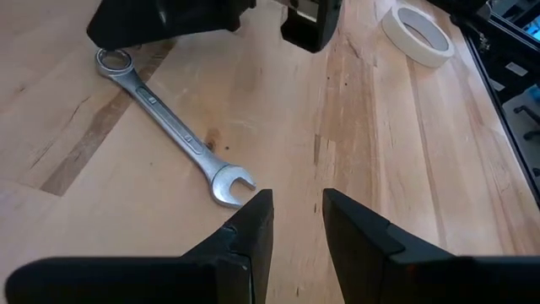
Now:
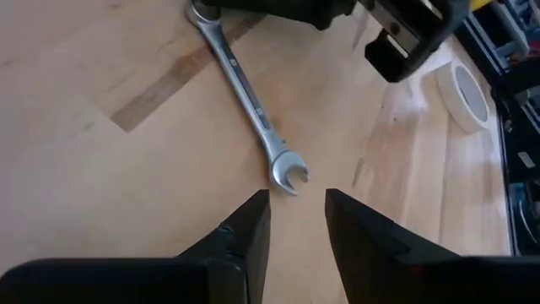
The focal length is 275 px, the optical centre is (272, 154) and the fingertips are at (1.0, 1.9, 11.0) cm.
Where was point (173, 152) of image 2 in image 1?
[112, 199]
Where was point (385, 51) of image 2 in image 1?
[300, 26]
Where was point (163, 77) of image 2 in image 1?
[86, 133]
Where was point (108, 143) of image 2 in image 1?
[44, 213]
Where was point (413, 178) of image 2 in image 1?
[381, 131]
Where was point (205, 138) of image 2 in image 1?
[141, 177]
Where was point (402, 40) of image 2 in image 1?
[308, 10]
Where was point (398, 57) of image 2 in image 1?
[314, 26]
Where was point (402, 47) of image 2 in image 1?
[311, 16]
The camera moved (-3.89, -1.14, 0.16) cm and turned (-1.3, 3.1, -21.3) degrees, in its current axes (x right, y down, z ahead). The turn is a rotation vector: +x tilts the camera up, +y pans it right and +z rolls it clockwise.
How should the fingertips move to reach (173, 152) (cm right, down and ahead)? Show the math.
Same point in image 1: (112, 199)
Lens distortion: small
With the camera's turn undone = (112, 199) rotated by (1.3, -3.1, 21.3) degrees = (87, 128)
Shift in x = 87 - 173 = -86 px
Pixels from centre = 87 - 272 = -185 px
Depth = (focal length * move right - pixels from centre * move ahead) / shift = (275 * (-3.89) - (-185) * 0.16) / (-86) = (-1069.75 - (-29.6)) / (-86) = -1040.15 / (-86) = 12.1 cm
Right of the camera = (x - centre x) * depth / focal length = (173 - 272) * 12.1 / 275 = -4.4 cm
Down from the camera = (y - centre y) * depth / focal length = (152 - 154) * 12.1 / 275 = -0.1 cm
Offset = (right, down, depth) - fingertips = (-4.4, -0.1, 12.1) - (1.0, 1.9, 11.0) = (-5.4, -2.0, 1.1) cm
Between the fingers? no
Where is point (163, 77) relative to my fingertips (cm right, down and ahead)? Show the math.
Same point in image 1: (86, 133)
Lens distortion: small
With the camera's turn undone = (86, 133) rotated by (1.3, -3.1, 21.3) degrees = (86, 54)
Shift in x = 86 - 163 = -77 px
Pixels from centre = 86 - 272 = -186 px
Depth = (focal length * move right - pixels from centre * move ahead) / shift = (275 * (-3.89) - (-186) * 0.16) / (-77) = (-1069.75 - (-29.76)) / (-77) = -1039.99 / (-77) = 13.5 cm
Right of the camera = (x - centre x) * depth / focal length = (163 - 272) * 13.5 / 275 = -5.4 cm
Down from the camera = (y - centre y) * depth / focal length = (77 - 154) * 13.5 / 275 = -3.8 cm
Offset = (right, down, depth) - fingertips = (-5.4, -3.8, 13.5) - (1.0, 1.9, 11.0) = (-6.4, -5.7, 2.5) cm
Between the fingers? no
